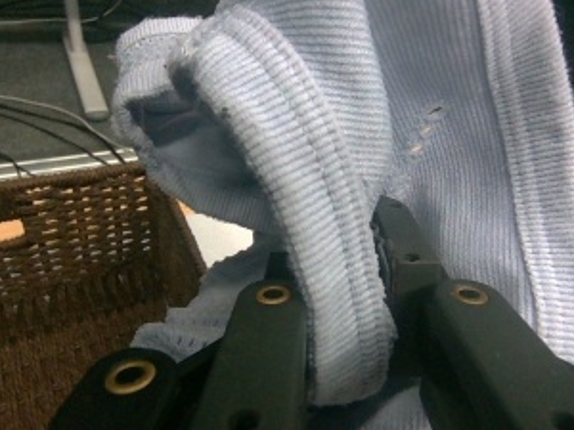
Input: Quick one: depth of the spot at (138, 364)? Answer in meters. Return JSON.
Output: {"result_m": 0.062}
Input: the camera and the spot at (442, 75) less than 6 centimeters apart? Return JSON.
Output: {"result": false}
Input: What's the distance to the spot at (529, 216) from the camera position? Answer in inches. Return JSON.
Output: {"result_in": 3.5}
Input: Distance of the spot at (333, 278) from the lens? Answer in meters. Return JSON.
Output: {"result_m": 0.078}
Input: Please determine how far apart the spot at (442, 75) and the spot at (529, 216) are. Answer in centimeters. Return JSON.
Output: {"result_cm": 3.7}
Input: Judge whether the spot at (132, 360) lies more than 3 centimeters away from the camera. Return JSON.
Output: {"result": true}
